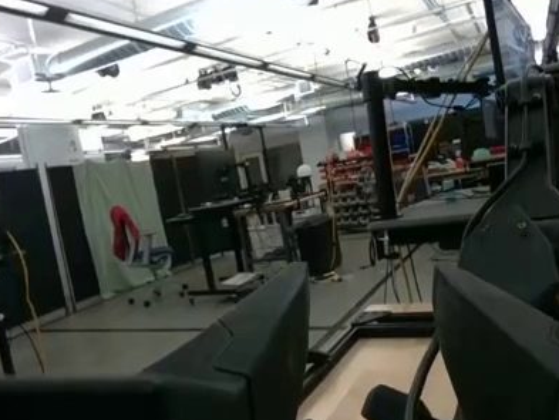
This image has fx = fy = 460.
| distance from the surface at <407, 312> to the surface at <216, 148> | 14.8 ft |
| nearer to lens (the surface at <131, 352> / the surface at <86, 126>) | the surface at <131, 352> |
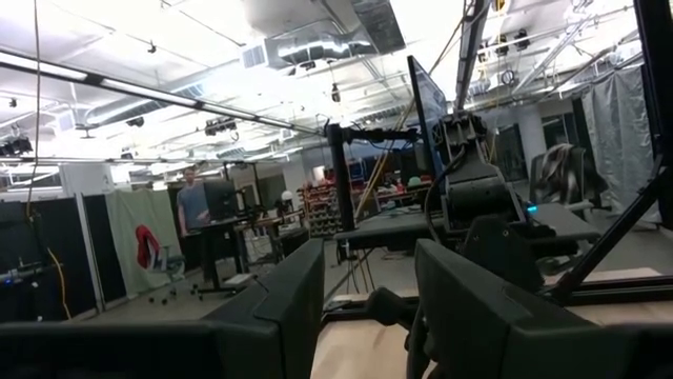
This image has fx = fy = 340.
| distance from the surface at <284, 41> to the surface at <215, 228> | 7.7 ft |
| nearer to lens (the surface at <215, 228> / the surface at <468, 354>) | the surface at <468, 354> |
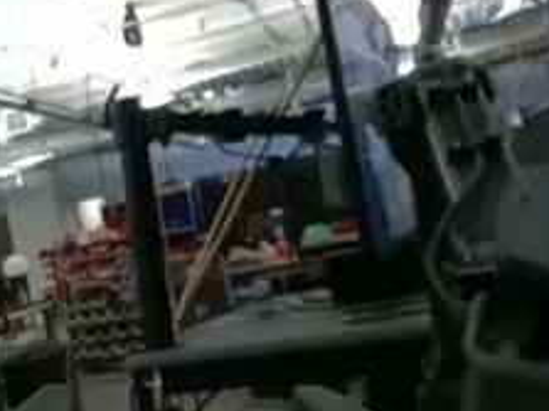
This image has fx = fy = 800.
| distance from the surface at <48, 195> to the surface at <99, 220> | 1.3 ft |
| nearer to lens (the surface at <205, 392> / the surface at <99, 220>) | the surface at <205, 392> |
